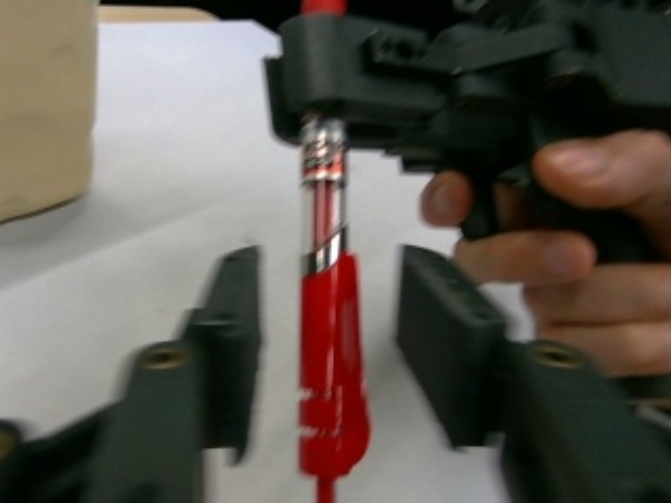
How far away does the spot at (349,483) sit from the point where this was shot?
About 17.7 centimetres
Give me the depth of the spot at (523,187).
About 15.8 centimetres
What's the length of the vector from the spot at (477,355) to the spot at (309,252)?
About 4.6 centimetres
